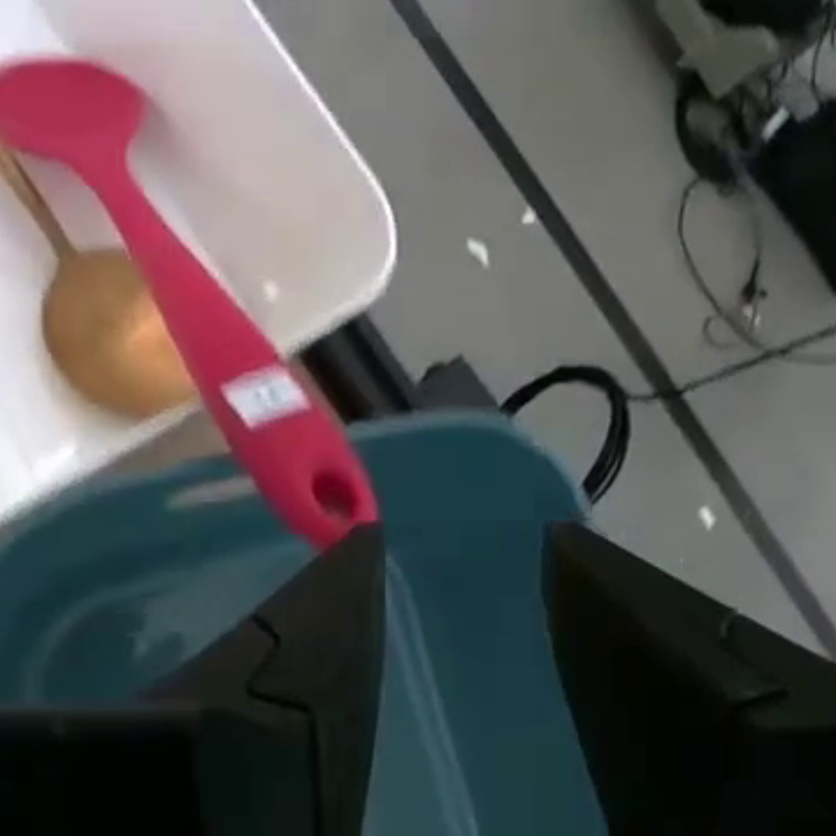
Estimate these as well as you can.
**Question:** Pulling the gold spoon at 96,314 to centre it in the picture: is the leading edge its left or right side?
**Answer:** Right.

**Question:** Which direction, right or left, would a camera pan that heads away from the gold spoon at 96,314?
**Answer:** Right.

